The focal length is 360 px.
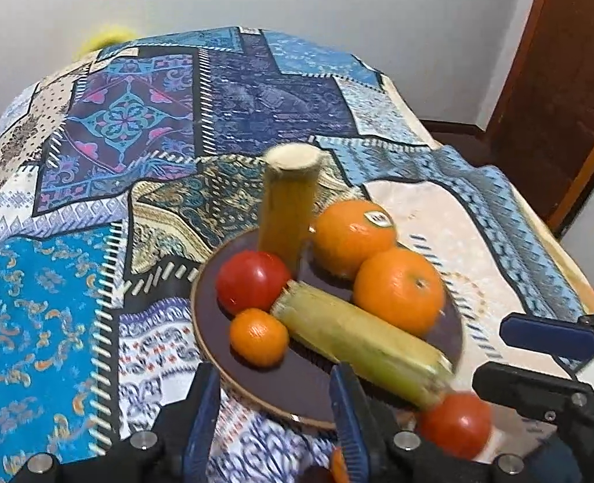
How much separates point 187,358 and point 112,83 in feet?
1.37

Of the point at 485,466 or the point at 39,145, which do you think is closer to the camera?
the point at 485,466

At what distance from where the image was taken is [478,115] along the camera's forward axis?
2.07 m

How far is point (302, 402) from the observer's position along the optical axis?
18.2 cm

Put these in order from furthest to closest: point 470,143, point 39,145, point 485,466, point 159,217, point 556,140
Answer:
1. point 470,143
2. point 556,140
3. point 39,145
4. point 159,217
5. point 485,466

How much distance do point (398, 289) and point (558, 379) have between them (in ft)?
0.39

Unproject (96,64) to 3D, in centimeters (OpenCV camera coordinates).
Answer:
(-31.4, -29.7, 45.7)

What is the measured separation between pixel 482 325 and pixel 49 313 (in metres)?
0.34

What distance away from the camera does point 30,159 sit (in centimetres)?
32.2

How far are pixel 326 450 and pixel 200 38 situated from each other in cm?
62.7

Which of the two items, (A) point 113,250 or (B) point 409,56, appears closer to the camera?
(A) point 113,250

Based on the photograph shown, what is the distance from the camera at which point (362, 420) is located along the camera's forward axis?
0.08 meters

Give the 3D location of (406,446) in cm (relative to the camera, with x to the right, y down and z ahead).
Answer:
(2.6, 4.6, 6.9)

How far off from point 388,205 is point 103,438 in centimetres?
31.2

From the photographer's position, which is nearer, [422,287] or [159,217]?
[422,287]

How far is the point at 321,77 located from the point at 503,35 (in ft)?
6.31

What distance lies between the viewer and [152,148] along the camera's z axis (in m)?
0.37

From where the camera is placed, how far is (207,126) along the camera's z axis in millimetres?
431

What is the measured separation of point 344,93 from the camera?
513 millimetres

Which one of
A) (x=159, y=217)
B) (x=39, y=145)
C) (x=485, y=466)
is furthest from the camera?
(x=39, y=145)

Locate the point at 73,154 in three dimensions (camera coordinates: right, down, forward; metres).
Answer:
(-0.266, -0.113, 0.361)

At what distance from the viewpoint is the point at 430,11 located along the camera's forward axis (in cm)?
140.1

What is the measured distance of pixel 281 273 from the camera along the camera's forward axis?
0.736 feet
